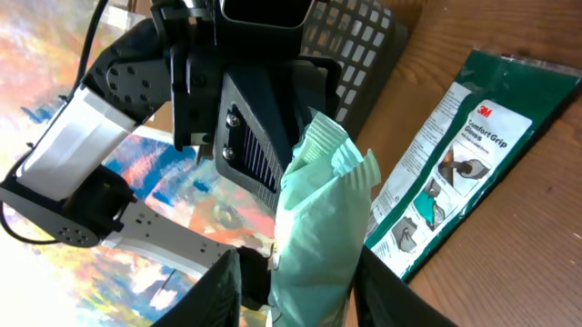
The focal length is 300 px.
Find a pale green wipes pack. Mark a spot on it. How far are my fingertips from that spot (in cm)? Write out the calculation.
Where the fingertips would meet: at (287, 270), depth ≈ 9.5 cm
Pale green wipes pack: at (330, 177), depth ≈ 8.1 cm
Ahead = object depth - fingertip depth = 8.1 - 9.5 = -1.4 cm
Right of the fingertips ≈ 1.2 cm
Down from the fingertips ≈ -3.1 cm
Straight-line distance = sqrt(ahead^2 + right^2 + down^2) = sqrt((-1.4)^2 + 1.2^2 + (-3.1)^2) = 3.6 cm
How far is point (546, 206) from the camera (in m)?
0.220
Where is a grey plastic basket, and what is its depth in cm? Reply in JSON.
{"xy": [355, 34], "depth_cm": 47.8}
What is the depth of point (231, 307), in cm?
8.1
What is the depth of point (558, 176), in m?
0.218
